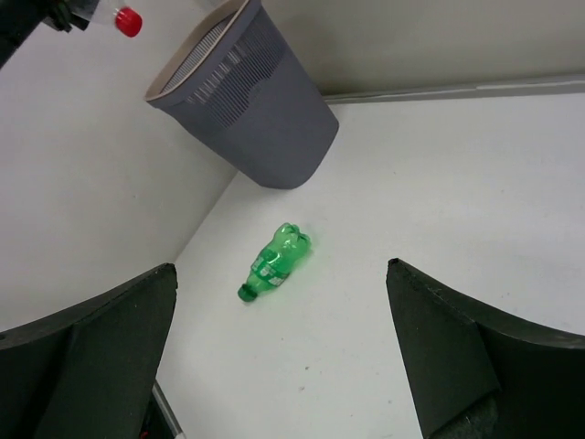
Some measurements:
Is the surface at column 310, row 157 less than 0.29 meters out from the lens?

no

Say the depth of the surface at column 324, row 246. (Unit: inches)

23.7 inches

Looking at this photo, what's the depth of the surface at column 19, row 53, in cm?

67.1 centimeters

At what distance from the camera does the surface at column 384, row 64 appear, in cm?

70.7 centimeters

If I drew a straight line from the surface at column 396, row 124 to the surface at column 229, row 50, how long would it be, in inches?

12.4 inches

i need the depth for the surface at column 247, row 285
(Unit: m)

0.633 meters

